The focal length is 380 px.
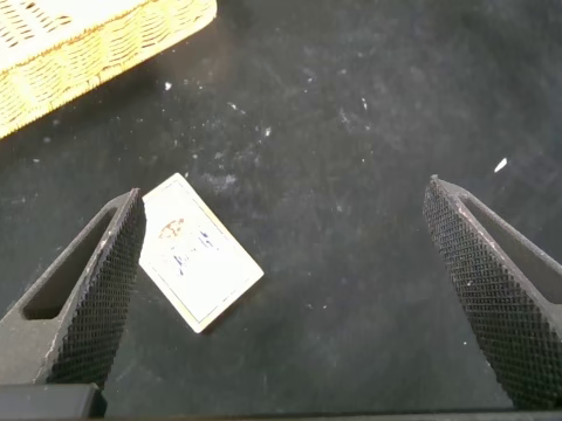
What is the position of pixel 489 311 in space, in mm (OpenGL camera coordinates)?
(49, -24, -92)

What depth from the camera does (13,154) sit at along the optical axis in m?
0.255

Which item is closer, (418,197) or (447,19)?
(418,197)

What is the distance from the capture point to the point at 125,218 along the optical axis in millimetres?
103

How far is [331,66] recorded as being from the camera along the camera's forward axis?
35.5 centimetres

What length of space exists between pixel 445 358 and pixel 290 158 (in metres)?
0.198

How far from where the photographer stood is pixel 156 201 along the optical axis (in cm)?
25.8

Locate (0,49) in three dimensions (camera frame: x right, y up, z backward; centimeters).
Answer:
(-20.5, 11.8, -25.9)

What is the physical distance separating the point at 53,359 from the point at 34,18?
30.8 cm

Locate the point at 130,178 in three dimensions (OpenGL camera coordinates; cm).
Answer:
(-11.2, 2.4, -27.3)

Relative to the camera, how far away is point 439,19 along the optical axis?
1.358ft

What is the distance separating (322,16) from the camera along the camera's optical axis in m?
0.370

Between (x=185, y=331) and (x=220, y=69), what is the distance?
215 millimetres

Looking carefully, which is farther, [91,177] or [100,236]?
[91,177]

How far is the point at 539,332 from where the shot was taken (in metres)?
0.077

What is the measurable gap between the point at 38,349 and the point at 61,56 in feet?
0.771

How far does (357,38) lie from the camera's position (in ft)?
1.229

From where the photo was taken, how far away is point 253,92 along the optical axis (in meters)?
0.323

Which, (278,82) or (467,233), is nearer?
(467,233)

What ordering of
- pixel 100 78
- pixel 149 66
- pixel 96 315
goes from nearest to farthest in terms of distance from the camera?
1. pixel 96 315
2. pixel 100 78
3. pixel 149 66

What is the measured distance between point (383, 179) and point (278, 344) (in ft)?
0.542

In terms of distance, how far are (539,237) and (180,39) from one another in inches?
14.47

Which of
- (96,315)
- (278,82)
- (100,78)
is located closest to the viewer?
(96,315)
